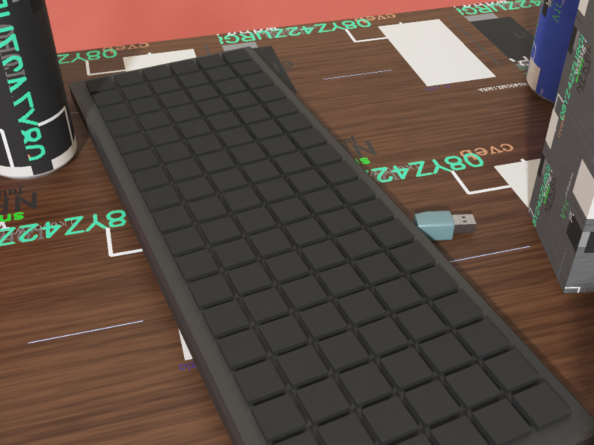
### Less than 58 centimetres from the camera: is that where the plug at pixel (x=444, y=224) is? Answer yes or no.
Yes.

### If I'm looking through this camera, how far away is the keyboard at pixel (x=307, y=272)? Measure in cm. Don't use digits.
Thirty-five centimetres.

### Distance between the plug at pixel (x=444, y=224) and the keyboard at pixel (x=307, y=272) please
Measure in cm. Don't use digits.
Eight centimetres.

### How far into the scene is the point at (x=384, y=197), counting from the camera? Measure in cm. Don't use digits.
Forty centimetres.

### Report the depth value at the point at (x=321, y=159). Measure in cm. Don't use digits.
Forty-two centimetres.

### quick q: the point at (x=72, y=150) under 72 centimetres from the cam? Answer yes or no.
Yes.

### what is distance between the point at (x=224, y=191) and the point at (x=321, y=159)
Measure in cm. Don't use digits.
Six centimetres.

